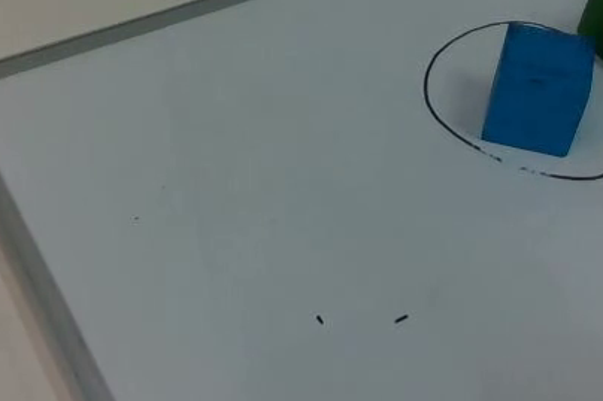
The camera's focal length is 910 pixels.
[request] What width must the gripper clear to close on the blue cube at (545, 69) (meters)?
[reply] 0.049
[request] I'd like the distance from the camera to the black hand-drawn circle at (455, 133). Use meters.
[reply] 0.542
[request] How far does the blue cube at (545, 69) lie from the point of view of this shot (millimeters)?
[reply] 499
